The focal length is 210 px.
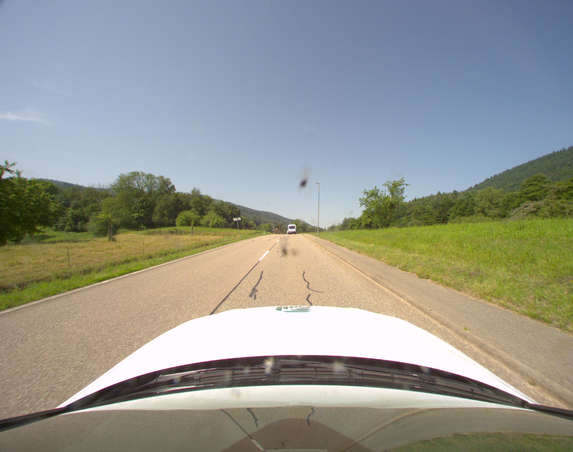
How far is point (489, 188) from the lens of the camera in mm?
63356

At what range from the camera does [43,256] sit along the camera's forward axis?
909 centimetres

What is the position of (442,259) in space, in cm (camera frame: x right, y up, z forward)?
(460, -105, 647)

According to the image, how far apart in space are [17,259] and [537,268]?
635 inches

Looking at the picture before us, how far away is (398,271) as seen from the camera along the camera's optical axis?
686cm

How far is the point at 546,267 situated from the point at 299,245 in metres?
13.5

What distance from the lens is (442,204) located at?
7824 centimetres

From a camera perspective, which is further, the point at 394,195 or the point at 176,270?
the point at 394,195

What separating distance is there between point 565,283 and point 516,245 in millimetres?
2251

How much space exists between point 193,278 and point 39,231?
23.3 metres

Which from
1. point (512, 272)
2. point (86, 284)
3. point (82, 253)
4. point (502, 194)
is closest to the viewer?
point (512, 272)

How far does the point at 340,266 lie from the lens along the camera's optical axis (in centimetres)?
814

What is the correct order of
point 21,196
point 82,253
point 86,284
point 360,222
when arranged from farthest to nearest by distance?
point 360,222
point 21,196
point 82,253
point 86,284

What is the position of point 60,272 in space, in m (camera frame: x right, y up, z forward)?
(-7.82, -1.61, 7.30)

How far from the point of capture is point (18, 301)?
4.40 metres

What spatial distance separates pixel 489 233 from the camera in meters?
7.49

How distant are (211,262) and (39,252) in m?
8.59

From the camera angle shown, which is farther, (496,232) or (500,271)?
(496,232)

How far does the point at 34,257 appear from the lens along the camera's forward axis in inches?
336

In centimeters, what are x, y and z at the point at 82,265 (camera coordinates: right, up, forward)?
(-801, -156, 826)

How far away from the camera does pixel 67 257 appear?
8943 mm

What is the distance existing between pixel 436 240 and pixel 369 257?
278 cm
